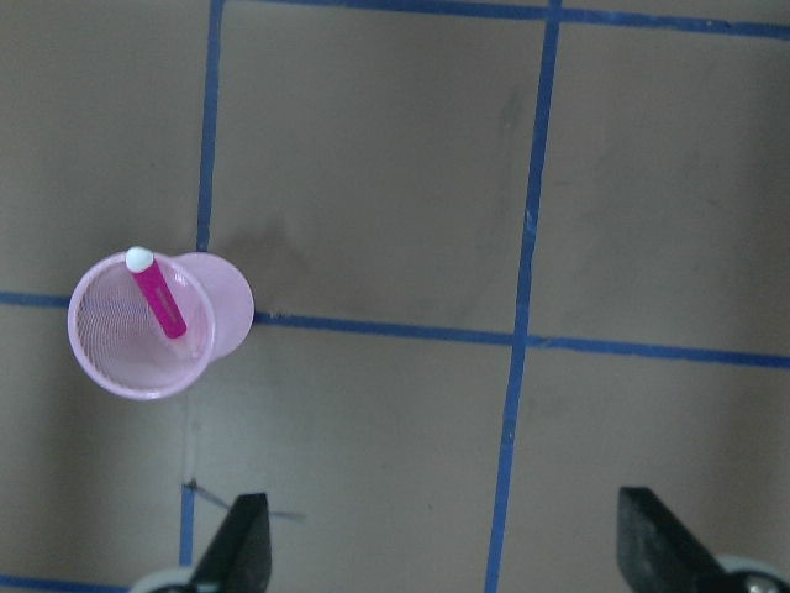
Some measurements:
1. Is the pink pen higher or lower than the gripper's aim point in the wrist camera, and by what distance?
5.8cm up
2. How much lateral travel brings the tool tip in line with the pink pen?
15.6cm left
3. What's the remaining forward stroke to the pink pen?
16.8cm
